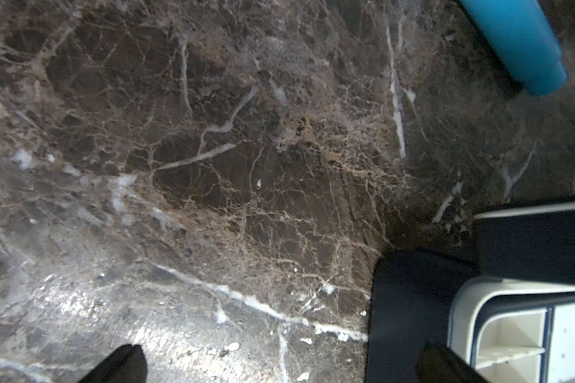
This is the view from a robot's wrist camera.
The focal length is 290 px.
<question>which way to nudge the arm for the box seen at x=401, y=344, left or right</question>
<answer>right</answer>
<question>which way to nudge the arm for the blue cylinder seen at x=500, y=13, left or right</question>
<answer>right</answer>
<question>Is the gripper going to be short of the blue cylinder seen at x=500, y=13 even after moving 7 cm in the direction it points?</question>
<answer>yes</answer>
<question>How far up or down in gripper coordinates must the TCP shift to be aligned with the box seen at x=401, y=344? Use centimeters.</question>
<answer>down by 6.9 cm</answer>
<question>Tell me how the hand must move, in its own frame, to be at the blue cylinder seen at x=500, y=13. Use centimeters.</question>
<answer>right by 15.1 cm, up by 10.3 cm and forward by 16.6 cm</answer>
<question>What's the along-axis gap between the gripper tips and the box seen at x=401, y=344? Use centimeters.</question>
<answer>about 5.6 cm</answer>
